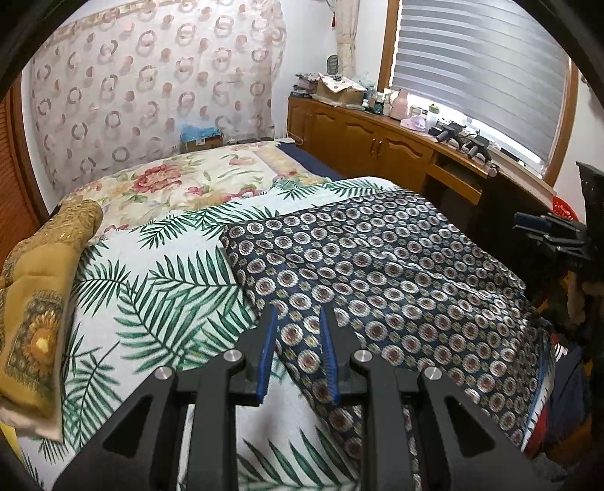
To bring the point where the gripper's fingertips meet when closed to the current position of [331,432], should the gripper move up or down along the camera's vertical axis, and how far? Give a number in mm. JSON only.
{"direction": "down", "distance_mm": 88}

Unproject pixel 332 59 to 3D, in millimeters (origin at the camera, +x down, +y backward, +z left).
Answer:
(-1888, -1698, -319)

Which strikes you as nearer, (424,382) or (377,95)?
(424,382)

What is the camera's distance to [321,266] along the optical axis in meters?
0.214

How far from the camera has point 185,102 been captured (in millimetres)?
1443

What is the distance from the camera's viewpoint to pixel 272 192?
13.41 inches

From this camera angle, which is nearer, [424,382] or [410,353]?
[424,382]

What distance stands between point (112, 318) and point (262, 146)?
137.1 centimetres

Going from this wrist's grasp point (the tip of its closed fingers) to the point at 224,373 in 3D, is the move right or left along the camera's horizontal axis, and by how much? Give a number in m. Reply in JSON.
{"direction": "left", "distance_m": 0.025}

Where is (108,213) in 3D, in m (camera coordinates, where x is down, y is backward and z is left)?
(-0.156, -0.718, 0.809)

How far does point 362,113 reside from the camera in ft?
4.616

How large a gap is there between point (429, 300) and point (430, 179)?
1.238 metres

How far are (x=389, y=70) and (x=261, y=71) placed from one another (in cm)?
109.7

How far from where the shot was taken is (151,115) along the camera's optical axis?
1.332 meters

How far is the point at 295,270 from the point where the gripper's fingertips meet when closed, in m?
0.076

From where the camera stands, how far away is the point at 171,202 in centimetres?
76.1

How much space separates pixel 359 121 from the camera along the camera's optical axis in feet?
4.512

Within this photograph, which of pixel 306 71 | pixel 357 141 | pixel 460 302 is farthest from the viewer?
pixel 306 71

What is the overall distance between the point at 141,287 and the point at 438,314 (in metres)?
0.283

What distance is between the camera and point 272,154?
1.233 m

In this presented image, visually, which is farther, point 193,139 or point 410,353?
point 193,139

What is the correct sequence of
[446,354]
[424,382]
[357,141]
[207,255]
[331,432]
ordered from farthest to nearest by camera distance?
[357,141]
[207,255]
[446,354]
[331,432]
[424,382]

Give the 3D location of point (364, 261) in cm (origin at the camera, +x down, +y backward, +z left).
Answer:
(1.1, -22.2, -6.3)

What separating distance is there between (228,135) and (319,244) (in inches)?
78.83

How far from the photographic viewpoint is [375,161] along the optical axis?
1.387 metres

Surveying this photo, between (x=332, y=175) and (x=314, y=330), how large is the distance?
100.4 cm

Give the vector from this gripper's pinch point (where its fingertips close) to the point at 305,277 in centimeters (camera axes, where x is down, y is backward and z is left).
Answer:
(-1.2, -6.9, -0.5)
